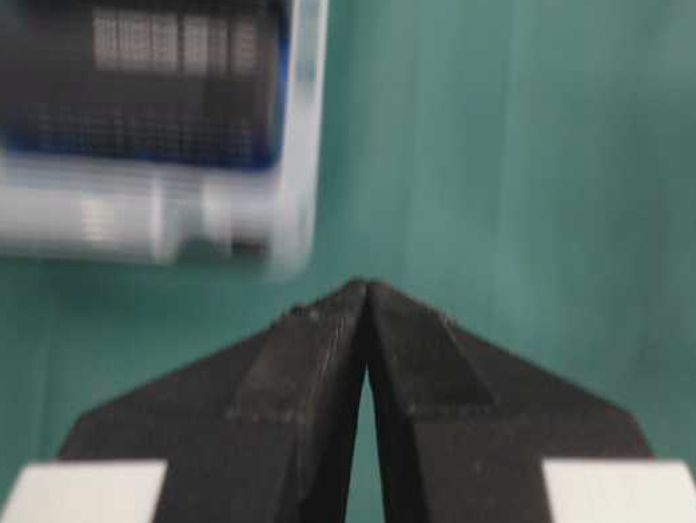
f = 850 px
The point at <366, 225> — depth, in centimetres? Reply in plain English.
47.2 cm.
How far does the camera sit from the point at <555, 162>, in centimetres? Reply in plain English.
Depth: 48.6 cm.
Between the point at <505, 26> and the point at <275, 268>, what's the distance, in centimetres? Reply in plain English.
19.5 cm or so.
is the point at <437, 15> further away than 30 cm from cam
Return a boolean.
True
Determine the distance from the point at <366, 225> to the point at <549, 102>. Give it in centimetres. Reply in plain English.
About 13.0 cm, straight-line.
